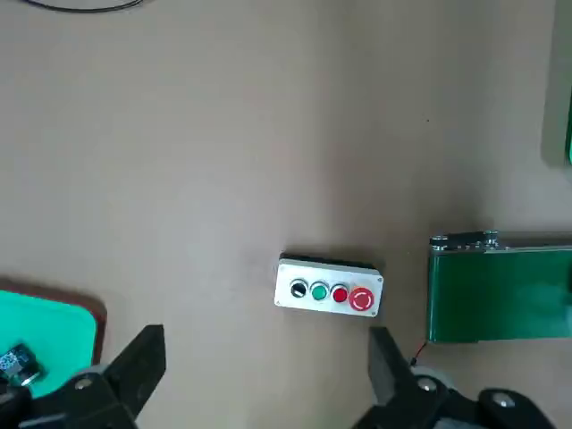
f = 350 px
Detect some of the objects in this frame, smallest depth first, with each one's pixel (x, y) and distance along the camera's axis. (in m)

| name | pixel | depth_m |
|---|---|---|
| green tray | [524, 292] | 0.566 |
| small black device | [19, 366] | 0.616 |
| green tray | [62, 336] | 0.630 |

